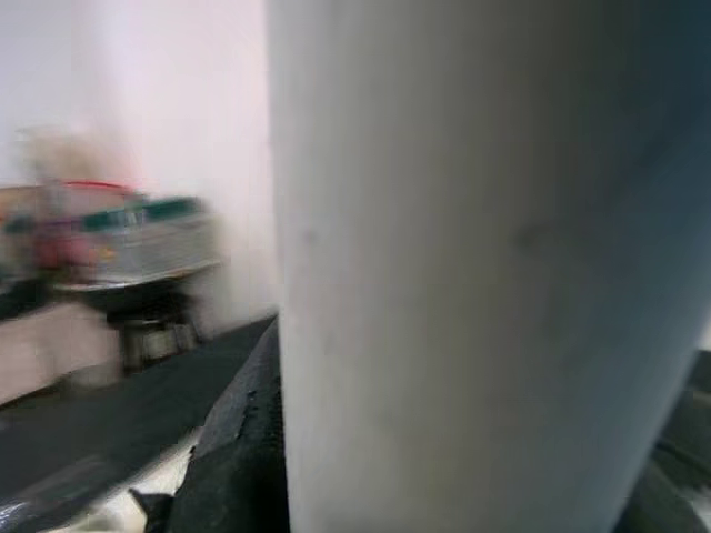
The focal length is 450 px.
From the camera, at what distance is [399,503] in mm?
60

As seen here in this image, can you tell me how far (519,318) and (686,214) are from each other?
0.068ft

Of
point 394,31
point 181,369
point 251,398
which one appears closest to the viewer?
point 394,31

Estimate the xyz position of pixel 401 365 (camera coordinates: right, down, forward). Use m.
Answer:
(0.005, 0.012, 0.056)

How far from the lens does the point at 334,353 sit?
61 mm

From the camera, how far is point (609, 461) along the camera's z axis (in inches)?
2.41

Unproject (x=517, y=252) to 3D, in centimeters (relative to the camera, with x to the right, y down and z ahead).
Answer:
(1.7, -0.2, 4.8)

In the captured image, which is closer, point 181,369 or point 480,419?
point 480,419

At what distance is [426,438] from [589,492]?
2.6cm

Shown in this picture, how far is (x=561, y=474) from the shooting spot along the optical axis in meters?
0.06

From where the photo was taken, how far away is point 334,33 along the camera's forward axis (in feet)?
0.15

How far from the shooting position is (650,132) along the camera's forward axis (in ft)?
0.14

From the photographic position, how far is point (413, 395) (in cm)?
5.6

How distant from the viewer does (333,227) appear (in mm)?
54

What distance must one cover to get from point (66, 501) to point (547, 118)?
62.4 cm

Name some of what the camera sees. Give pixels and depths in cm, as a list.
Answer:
- leg [467, 267]: 4.9 cm
